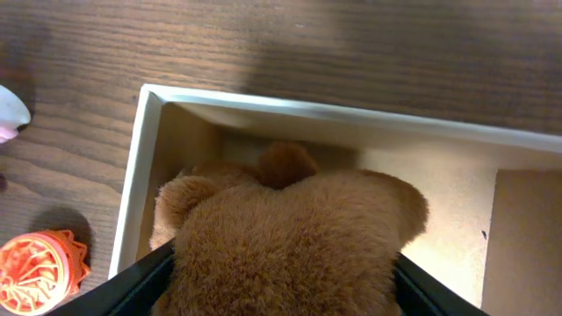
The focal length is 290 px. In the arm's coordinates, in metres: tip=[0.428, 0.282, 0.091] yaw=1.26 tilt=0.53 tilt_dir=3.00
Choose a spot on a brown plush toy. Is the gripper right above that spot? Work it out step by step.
Brown plush toy: pixel (290, 229)
Where the gripper would land: (277, 261)
Error right in the image: about 0.005 m
Error up in the image: about 0.014 m
Image right, in the arm's axes = (cos(yaw), sin(yaw)) = (cos(1.26), sin(1.26)) = (0.306, 0.952)
Image up, in the arm's axes = (-sin(yaw), cos(yaw)) = (-0.952, 0.306)
Move = error right * image right + error up * image up = 0.005 * (0.306, 0.952) + 0.014 * (-0.952, 0.306) = (-0.012, 0.009) m
Goal = tip + move = (0.428, 0.282) + (-0.012, 0.009) = (0.416, 0.291) m
Distance to move = sqrt((-0.012)^2 + 0.009^2) = 0.015 m
Lined up (within 0.02 m)? 0.015 < 0.02, so yes
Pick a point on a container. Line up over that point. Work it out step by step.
Container: pixel (262, 107)
Where the gripper would land: (277, 261)
Error right in the image: about -0.006 m
Error up in the image: about 0.053 m
Image right, in the arm's axes = (cos(yaw), sin(yaw)) = (cos(1.26), sin(1.26)) = (0.306, 0.952)
Image up, in the arm's axes = (-sin(yaw), cos(yaw)) = (-0.952, 0.306)
Move = error right * image right + error up * image up = -0.006 * (0.306, 0.952) + 0.053 * (-0.952, 0.306) = (-0.052, 0.011) m
Goal = tip + move = (0.428, 0.282) + (-0.052, 0.011) = (0.376, 0.293) m
Distance to move = sqrt((-0.052)^2 + 0.011^2) = 0.053 m
Already lined up (within 0.02 m)? 0.053 >= 0.02, so no
